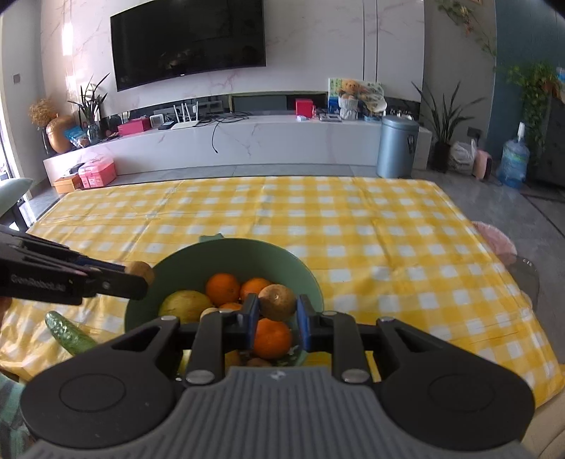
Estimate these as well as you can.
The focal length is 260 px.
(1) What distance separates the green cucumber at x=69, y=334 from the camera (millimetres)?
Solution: about 242 mm
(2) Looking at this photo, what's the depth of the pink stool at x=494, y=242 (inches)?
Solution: about 26.3 in
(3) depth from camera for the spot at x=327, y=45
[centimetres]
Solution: about 149.4 cm
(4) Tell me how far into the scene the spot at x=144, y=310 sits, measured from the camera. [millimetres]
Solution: about 252 mm
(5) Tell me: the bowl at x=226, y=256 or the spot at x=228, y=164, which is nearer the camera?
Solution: the bowl at x=226, y=256
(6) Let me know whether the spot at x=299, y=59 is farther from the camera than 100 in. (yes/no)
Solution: no
